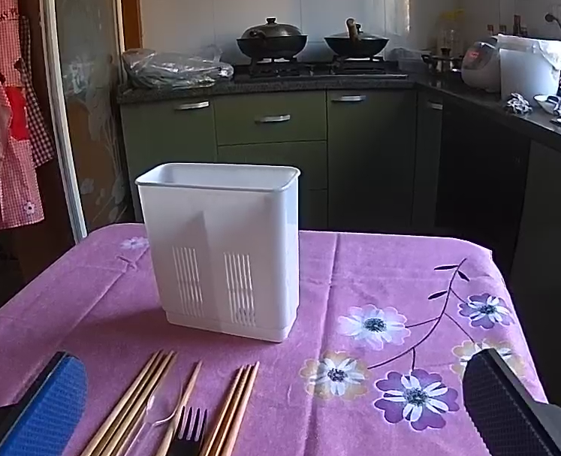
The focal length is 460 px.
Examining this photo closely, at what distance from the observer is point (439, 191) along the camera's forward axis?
1.746 metres

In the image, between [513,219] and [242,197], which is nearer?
[242,197]

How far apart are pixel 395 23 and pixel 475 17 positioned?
0.447m

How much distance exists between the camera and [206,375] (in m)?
0.400

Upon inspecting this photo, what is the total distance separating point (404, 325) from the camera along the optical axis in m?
0.455

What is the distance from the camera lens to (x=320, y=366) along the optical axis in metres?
0.405

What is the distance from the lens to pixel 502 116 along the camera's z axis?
3.878 ft

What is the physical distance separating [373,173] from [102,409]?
1818mm

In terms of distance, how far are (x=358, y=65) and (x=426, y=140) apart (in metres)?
0.525

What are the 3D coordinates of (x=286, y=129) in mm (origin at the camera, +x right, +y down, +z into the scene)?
(26, -417, 1937)

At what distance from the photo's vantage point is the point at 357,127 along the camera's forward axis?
6.383 feet

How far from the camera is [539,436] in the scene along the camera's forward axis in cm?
7.4

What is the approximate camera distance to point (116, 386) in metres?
0.385

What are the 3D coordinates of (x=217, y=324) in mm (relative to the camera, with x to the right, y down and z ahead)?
(-63, 97, 453)

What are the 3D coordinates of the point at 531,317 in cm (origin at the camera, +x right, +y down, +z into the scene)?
(68.8, 24.3, 112.0)

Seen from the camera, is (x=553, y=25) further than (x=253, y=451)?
Yes

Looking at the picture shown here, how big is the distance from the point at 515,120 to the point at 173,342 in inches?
42.70

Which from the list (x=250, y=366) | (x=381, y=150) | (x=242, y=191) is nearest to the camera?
(x=242, y=191)

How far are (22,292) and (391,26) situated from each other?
7.582ft

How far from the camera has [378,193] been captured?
208.1cm

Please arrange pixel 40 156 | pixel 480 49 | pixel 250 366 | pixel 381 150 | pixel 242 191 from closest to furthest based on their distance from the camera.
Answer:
pixel 242 191
pixel 250 366
pixel 40 156
pixel 480 49
pixel 381 150

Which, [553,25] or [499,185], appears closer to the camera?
[499,185]

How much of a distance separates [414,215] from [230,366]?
1806 mm
